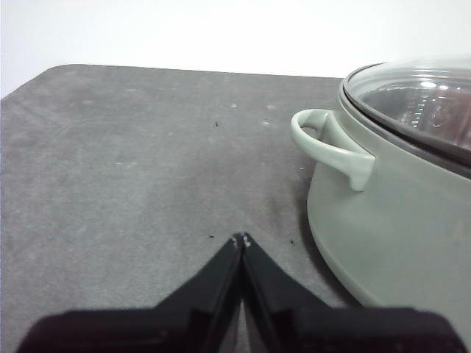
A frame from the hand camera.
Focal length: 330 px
What move do the gripper fingers need, in their own frame, to reach the lid? Right by 16.6 centimetres, then up by 3.1 centimetres, then forward by 20.8 centimetres
